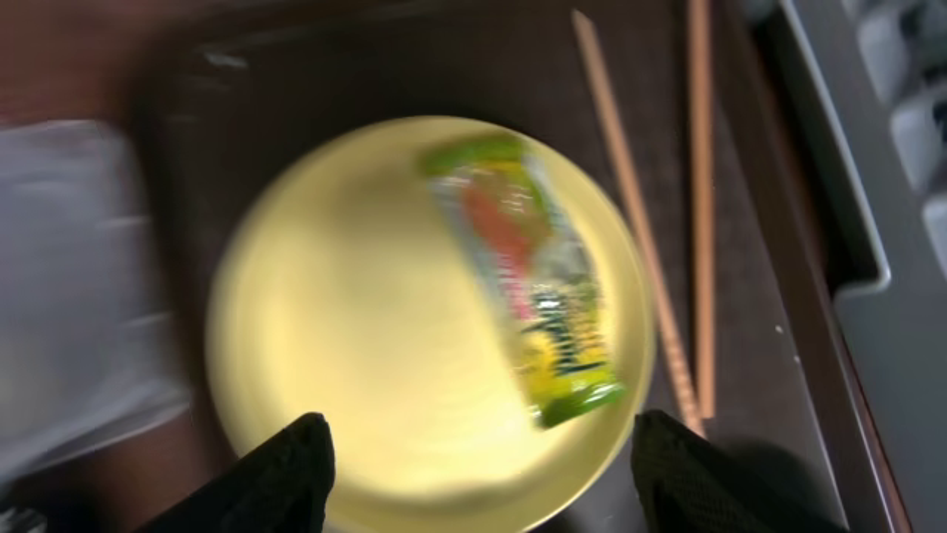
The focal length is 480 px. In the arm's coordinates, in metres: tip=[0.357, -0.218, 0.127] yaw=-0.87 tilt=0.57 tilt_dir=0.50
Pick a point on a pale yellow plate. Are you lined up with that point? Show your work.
Pale yellow plate: pixel (352, 338)
Going straight down, the gripper lands at: (438, 369)
Gap right in the picture ~ -0.038 m
Gap up in the picture ~ 0.014 m
Picture right, in the arm's axes = (cos(yaw), sin(yaw)) = (cos(-0.87), sin(-0.87)) = (0.645, -0.764)
Picture up, in the arm's axes = (-sin(yaw), cos(yaw)) = (0.764, 0.645)
Move = gap right * picture right + gap up * picture up = -0.038 * (0.645, -0.764) + 0.014 * (0.764, 0.645) = (-0.014, 0.038) m
Goal = tip + move = (0.357, -0.218) + (-0.014, 0.038) = (0.343, -0.180) m
Length of the move = sqrt((-0.014)**2 + 0.038**2) = 0.040 m
Lined up (within 0.02 m)? 0.040 >= 0.02, so no
